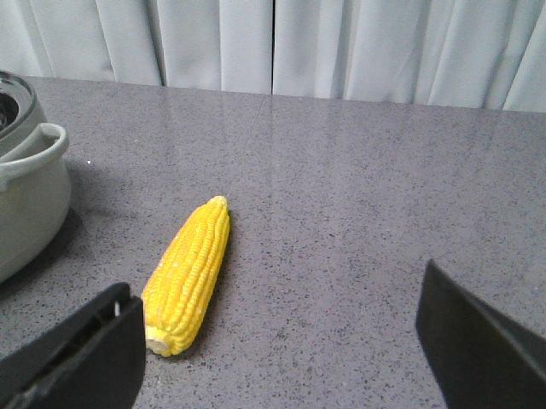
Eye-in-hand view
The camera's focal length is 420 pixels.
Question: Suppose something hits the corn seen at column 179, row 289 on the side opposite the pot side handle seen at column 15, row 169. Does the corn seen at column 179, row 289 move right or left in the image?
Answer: left

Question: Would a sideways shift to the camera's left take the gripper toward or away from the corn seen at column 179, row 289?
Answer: toward

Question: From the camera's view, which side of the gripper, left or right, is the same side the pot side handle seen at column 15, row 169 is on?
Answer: left

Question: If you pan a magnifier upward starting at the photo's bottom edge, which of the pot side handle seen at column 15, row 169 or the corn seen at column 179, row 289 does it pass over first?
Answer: the corn

